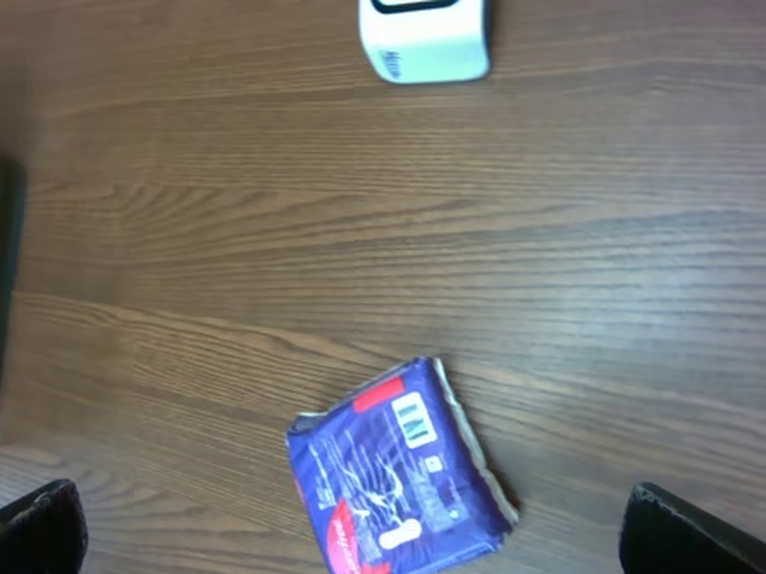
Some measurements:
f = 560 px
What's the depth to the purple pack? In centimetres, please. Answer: 35.6 cm
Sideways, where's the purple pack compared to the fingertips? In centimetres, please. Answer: right: 3.8 cm
